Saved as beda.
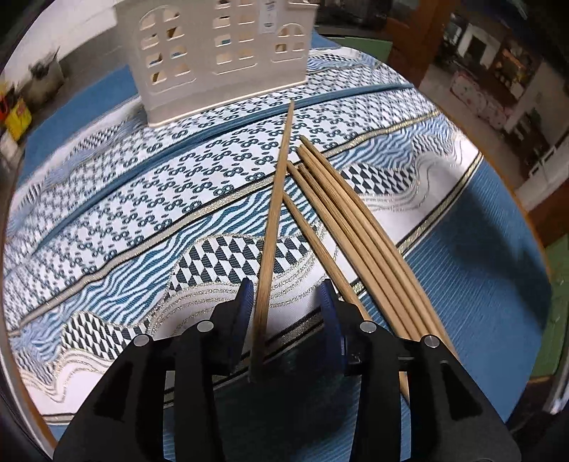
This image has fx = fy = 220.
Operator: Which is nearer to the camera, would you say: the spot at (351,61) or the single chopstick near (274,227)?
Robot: The single chopstick near (274,227)
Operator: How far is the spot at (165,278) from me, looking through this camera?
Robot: About 0.123 m
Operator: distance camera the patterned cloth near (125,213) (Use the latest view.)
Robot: About 0.137 m
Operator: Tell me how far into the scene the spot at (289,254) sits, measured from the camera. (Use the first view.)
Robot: About 0.137 m
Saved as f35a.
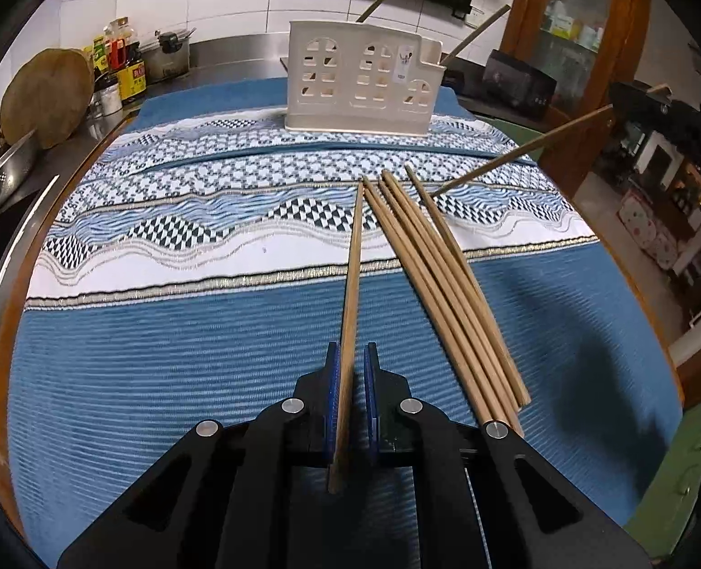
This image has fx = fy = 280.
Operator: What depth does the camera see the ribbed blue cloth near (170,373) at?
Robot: About 0.127 m
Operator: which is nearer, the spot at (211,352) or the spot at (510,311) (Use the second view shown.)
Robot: The spot at (211,352)
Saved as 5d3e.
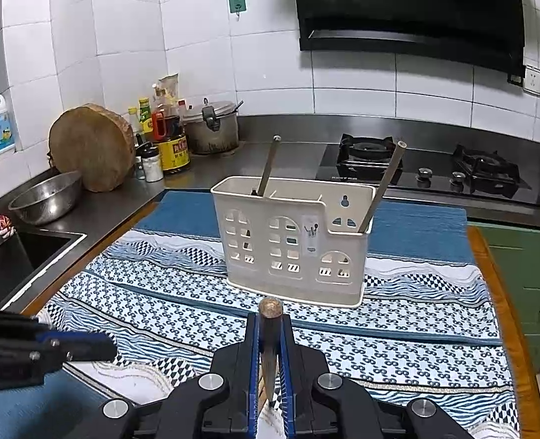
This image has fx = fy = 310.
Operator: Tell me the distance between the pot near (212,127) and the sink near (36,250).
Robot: About 0.685 m
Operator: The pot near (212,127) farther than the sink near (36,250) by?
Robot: About 0.352 m
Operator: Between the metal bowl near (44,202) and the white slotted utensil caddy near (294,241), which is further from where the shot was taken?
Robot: The metal bowl
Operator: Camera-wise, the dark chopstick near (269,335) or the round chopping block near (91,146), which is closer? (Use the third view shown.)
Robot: The dark chopstick
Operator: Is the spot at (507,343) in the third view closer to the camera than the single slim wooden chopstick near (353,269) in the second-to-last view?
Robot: No
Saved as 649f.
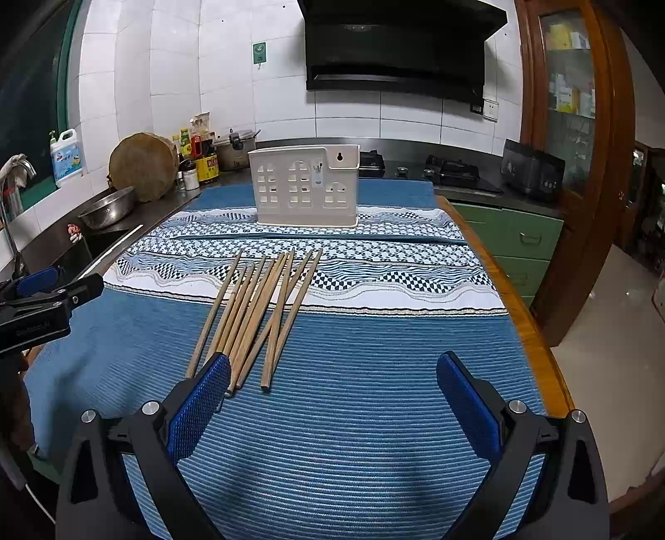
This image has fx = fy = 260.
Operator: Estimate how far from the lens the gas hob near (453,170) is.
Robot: About 0.956 m
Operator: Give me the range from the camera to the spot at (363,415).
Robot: About 0.184 m
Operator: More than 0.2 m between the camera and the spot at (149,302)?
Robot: Yes
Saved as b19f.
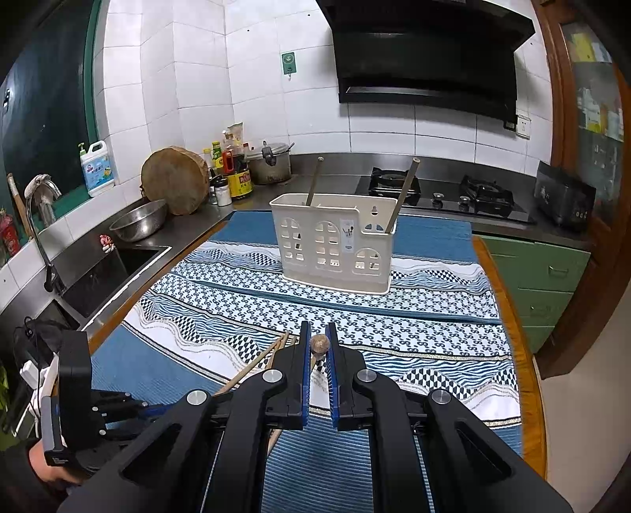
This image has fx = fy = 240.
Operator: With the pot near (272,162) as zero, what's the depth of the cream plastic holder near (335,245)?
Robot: About -0.643 m
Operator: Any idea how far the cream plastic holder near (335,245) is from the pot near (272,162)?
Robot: About 0.809 m
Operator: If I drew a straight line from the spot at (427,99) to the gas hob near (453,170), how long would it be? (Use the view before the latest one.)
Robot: About 0.449 m
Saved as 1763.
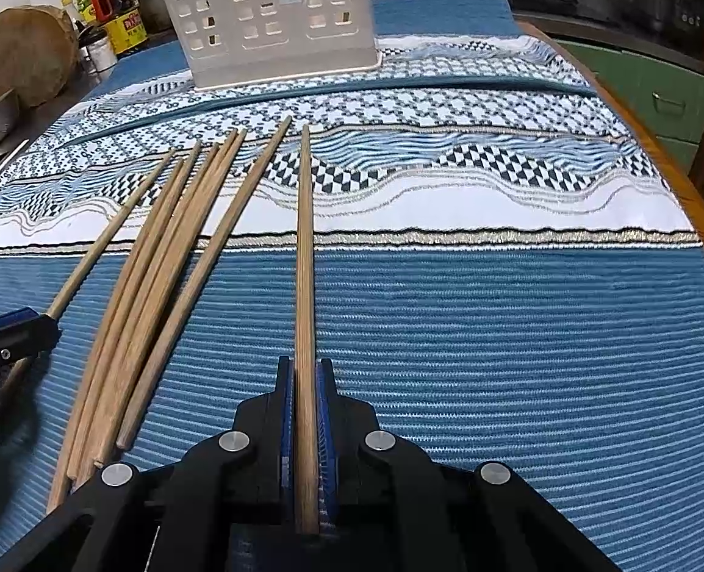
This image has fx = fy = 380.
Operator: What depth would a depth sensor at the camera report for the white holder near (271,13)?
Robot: About 0.256 m
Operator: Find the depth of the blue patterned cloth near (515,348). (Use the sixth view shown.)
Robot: About 0.134 m
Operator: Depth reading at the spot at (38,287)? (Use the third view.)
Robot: About 0.480 m
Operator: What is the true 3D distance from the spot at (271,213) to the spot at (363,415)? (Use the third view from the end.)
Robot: About 0.386 m
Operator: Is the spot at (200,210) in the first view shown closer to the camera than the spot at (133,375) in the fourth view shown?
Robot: Yes
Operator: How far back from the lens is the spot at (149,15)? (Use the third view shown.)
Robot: About 1.045 m
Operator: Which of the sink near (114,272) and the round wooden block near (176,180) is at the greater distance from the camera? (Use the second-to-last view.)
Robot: The round wooden block
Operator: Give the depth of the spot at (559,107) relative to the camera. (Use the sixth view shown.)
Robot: About 0.240 m
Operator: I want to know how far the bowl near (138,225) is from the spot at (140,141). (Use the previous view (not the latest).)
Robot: About 0.518 m
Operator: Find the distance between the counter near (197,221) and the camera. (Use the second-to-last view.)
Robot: About 0.833 m
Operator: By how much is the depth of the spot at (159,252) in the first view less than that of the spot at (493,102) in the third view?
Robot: 0.803 m
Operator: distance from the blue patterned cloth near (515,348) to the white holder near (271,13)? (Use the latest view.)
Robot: About 0.312 m
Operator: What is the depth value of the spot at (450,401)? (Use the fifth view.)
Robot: About 0.062 m
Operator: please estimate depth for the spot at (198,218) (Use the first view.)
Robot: About 0.142 m
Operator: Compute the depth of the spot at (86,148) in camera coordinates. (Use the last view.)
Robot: About 0.291 m
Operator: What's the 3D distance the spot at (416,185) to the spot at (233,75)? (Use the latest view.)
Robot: About 0.239 m
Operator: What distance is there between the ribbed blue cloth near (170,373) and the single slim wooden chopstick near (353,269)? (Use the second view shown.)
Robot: About 0.132 m
